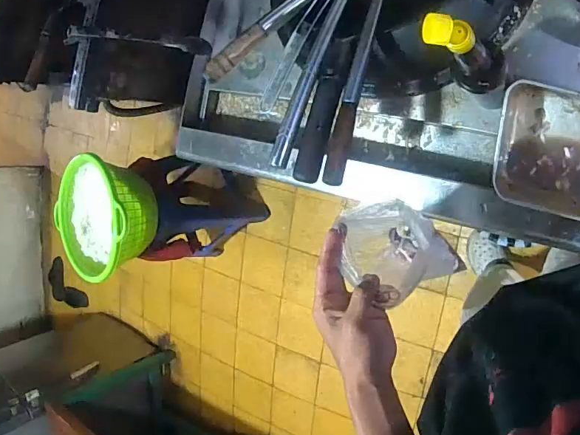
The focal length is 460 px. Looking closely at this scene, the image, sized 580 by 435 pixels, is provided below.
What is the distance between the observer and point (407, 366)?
1468 millimetres

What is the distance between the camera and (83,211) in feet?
4.364

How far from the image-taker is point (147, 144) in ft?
6.435

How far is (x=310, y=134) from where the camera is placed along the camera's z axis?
24.70 inches

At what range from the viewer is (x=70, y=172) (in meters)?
1.281

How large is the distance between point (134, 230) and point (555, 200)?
105.4 centimetres

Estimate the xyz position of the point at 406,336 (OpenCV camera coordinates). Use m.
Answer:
(0.375, 0.398, 1.451)

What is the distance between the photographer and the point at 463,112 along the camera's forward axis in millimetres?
656

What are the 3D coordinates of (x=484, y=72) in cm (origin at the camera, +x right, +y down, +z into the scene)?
(21.8, -17.0, 47.4)

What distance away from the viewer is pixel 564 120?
565mm

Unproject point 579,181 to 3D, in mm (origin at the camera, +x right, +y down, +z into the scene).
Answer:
(422, -54, 571)

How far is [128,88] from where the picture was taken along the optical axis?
79.0cm

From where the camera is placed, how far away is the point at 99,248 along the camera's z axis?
134.6cm
